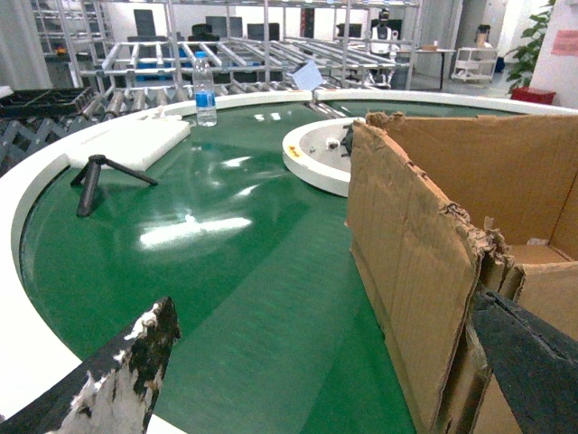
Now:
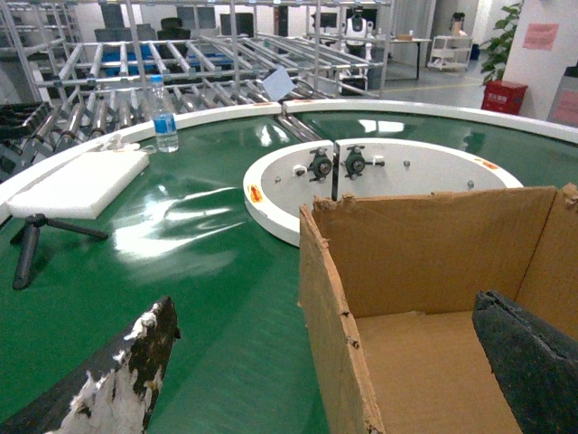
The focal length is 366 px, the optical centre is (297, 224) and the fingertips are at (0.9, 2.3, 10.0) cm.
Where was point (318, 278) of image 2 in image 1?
[375, 168]
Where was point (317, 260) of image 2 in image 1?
[375, 152]
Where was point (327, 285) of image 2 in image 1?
[390, 157]
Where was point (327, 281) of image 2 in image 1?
[390, 153]
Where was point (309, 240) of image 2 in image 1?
[365, 142]
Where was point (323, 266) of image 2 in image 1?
[384, 147]
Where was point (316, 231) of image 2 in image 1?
[373, 128]
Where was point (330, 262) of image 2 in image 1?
[391, 142]
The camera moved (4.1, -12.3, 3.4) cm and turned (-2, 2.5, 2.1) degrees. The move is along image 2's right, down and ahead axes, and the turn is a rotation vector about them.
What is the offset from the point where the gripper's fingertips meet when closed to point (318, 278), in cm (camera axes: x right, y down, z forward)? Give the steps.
Same point in image 1: (375, 168)
Lens distortion: small
With the camera's turn undone = (375, 168) rotated by (2, -2.5, -2.1) degrees = (357, 153)
Disparity in y = 153 - 278 = -125 px
Pixels from centre = 153 - 224 = -71 px
Depth = (focal length × move down - pixels from centre × move ahead) / disparity = (366 × (-12.3) - (-71) × 3.4) / (-125) = (-4501.8 - (-241.4)) / (-125) = -4260.4 / (-125) = 34.1 cm
Right of the camera = (x - centre x) × depth / focal length = (318 - 297) × 34.1 / 366 = 2.0 cm
Down from the camera = (y - centre y) × depth / focal length = (278 - 224) × 34.1 / 366 = 5.0 cm
From the fingertips = (right, down, depth) - fingertips = (2.0, 5.0, 34.1) - (0.9, 2.3, 10.0) = (1.1, 2.7, 24.1) cm
Would closing now pinch that exact spot? no
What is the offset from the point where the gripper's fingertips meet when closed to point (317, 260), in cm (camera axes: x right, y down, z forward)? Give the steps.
Same point in image 1: (375, 152)
Lens distortion: small
With the camera's turn undone = (375, 152) rotated by (2, -2.5, -2.1) degrees = (356, 137)
Disparity in y = 137 - 260 = -123 px
Pixels from centre = 137 - 224 = -87 px
Depth = (focal length × move down - pixels from centre × move ahead) / disparity = (366 × (-12.3) - (-87) × 3.4) / (-123) = (-4501.8 - (-295.8)) / (-123) = -4206 / (-123) = 34.2 cm
Right of the camera = (x - centre x) × depth / focal length = (317 - 297) × 34.2 / 366 = 1.9 cm
Down from the camera = (y - centre y) × depth / focal length = (260 - 224) × 34.2 / 366 = 3.4 cm
From the fingertips = (right, down, depth) - fingertips = (1.9, 3.4, 34.2) - (0.9, 2.3, 10.0) = (1.0, 1.1, 24.2) cm
Would closing now pinch that exact spot? no
